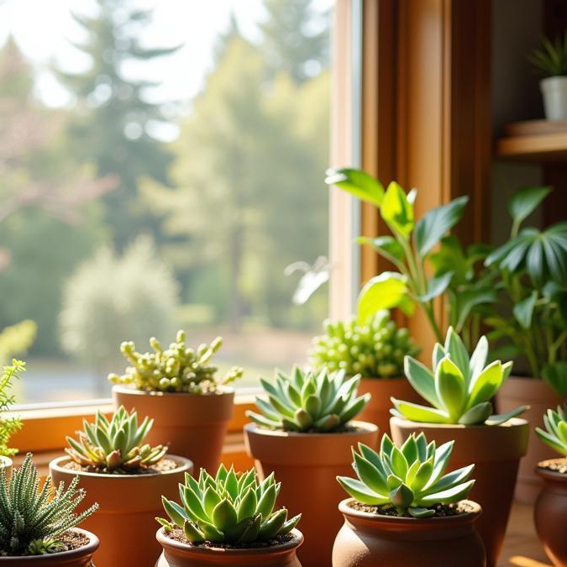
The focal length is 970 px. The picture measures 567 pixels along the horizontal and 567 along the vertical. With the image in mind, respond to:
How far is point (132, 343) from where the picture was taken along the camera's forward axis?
1366 mm

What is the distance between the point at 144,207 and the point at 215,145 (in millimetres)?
883

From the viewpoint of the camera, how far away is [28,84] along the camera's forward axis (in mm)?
7246

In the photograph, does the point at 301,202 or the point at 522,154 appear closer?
the point at 522,154

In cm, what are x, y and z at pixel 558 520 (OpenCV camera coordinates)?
(36, 31, 128)

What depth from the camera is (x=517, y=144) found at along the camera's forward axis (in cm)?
184

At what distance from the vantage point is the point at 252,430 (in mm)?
1321

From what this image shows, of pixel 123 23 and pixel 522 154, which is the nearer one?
pixel 522 154

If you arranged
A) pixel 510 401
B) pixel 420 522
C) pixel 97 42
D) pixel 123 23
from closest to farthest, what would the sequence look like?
pixel 420 522 → pixel 510 401 → pixel 123 23 → pixel 97 42

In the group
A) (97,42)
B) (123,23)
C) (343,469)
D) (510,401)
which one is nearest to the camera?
(343,469)

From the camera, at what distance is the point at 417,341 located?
1.87m

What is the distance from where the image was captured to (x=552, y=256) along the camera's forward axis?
1566 mm

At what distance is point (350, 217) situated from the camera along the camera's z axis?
6.21ft

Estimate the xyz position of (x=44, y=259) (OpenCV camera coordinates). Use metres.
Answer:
(-1.93, -0.19, 7.77)

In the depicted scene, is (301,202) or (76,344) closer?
(76,344)

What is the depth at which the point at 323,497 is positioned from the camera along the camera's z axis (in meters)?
1.30

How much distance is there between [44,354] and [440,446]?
6.10 m

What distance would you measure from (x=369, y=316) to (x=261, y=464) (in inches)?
17.7

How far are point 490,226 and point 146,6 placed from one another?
7.88 feet

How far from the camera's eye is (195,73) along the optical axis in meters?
2.87

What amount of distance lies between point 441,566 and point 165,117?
6.43m

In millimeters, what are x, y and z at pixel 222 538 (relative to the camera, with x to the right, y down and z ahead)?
(-64, 264, 995)

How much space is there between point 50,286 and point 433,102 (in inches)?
248
